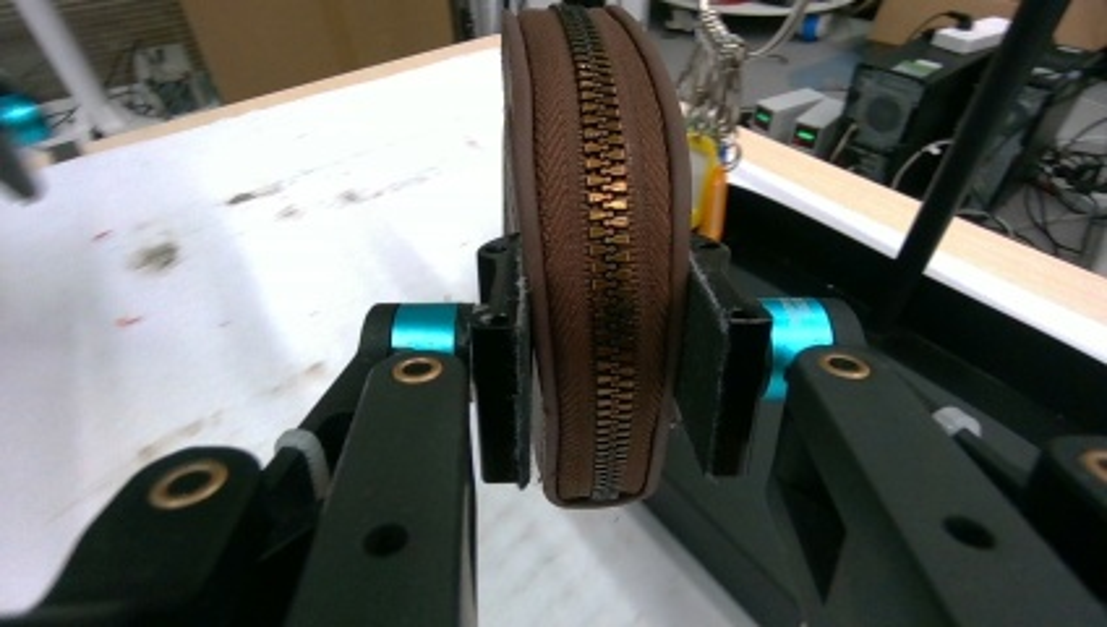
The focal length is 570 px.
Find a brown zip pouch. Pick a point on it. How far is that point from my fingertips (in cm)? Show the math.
Where the fingertips would meet: at (597, 345), depth: about 11.2 cm
Brown zip pouch: at (596, 184), depth: about 8.7 cm
Ahead = object depth - fingertip depth = 8.7 - 11.2 = -2.5 cm
Right of the fingertips: about -0.2 cm
Down from the fingertips: about -2.6 cm
Straight-line distance = sqrt(ahead^2 + right^2 + down^2) = sqrt((-2.5)^2 + (-0.2)^2 + (-2.6)^2) = 3.6 cm
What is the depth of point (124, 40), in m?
1.726
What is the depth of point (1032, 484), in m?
0.062
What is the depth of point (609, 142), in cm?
8.8
